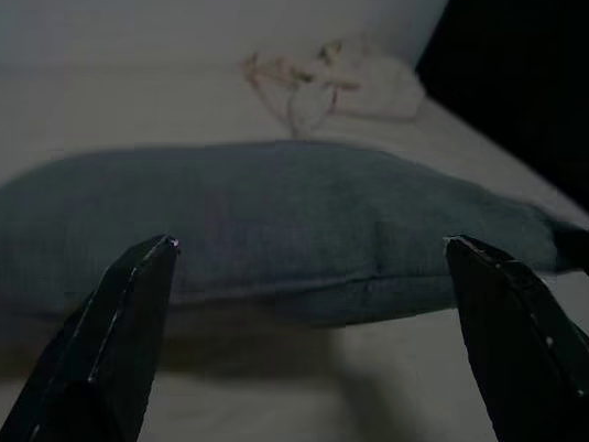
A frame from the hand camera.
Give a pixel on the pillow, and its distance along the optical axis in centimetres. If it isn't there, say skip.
x=254, y=226, 23.9 centimeters

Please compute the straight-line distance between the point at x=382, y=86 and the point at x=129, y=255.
93.8 centimeters

